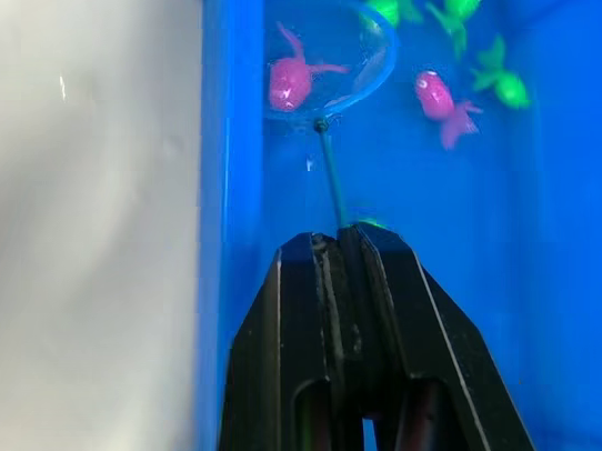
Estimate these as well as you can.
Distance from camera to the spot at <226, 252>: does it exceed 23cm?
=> no
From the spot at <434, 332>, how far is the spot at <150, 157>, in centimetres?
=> approximately 15.2cm
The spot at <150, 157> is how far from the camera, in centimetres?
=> approximately 18.2cm
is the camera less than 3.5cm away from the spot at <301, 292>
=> no
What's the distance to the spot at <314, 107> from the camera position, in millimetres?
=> approximately 175mm
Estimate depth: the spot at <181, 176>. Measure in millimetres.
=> approximately 185mm
